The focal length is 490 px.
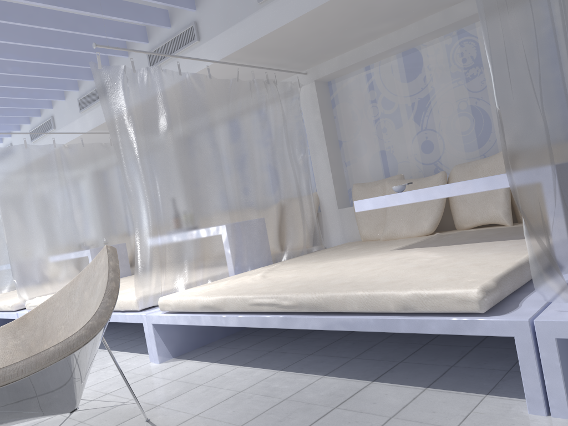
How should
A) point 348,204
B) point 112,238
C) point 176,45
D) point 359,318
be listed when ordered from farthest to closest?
point 112,238 > point 348,204 > point 176,45 > point 359,318

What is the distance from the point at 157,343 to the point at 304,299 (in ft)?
4.19

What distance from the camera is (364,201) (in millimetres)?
2792

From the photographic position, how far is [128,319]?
124 inches

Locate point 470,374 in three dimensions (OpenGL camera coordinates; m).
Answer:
(0.73, -0.63, -1.93)

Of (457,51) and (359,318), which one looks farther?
(457,51)

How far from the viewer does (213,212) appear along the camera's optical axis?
3496 mm

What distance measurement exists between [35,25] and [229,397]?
3096mm

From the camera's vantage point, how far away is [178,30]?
4060 mm

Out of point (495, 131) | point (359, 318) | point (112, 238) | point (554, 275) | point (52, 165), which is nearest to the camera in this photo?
point (554, 275)

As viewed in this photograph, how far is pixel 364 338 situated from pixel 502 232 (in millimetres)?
1052

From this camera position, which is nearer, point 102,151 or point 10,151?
point 10,151

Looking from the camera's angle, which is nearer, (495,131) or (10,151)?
(495,131)

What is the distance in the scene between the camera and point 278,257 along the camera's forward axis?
394cm

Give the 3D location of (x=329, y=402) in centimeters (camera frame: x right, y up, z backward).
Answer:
(18, -74, -191)

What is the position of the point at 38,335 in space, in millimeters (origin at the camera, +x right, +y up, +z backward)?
(-1027, -512, -2059)

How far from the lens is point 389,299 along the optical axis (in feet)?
6.03

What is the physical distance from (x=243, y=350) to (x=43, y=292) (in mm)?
2687

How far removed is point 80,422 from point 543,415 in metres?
1.86

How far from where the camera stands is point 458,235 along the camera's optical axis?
3.18 m

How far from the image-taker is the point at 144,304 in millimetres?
3054

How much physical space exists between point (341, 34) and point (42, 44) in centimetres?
242

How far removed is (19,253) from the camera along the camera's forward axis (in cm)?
460
